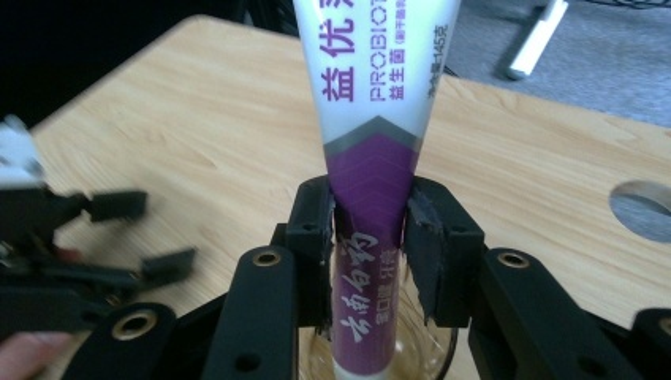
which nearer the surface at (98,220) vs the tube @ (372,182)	tube @ (372,182)
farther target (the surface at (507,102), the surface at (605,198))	surface at (507,102)
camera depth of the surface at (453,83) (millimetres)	332
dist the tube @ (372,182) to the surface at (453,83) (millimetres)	286
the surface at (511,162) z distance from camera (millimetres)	270
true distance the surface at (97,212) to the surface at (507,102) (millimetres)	351
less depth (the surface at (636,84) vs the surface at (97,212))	surface at (97,212)
